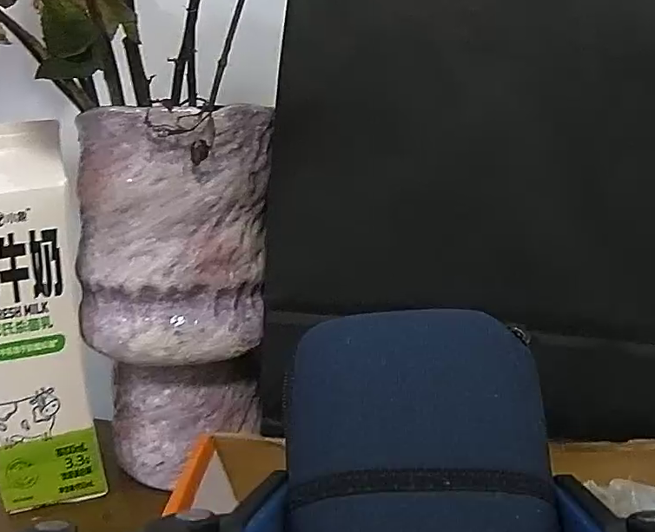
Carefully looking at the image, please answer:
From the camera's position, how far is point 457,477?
0.13 meters

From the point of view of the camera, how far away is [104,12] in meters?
0.32

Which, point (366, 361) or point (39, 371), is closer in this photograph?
point (366, 361)

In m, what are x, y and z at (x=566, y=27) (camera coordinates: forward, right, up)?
(0.309, 0.121, 0.128)

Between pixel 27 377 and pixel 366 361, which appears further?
pixel 27 377

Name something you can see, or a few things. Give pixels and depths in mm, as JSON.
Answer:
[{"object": "navy pouch", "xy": [416, 409], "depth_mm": 144}]

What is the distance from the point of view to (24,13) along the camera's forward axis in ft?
1.24

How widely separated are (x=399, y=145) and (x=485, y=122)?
0.05m

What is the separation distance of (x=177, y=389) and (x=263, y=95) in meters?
0.22

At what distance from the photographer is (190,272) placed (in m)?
0.36

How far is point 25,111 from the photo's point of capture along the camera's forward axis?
495 millimetres

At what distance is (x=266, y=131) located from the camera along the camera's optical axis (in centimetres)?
36.6

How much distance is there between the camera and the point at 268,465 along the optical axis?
13.20 inches

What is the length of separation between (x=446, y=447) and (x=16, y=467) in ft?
1.08

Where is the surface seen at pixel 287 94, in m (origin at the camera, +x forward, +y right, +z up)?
(0.344, -0.023, 0.093)

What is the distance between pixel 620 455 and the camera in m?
0.32

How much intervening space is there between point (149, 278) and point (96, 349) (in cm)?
6.5

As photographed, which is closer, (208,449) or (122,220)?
(208,449)
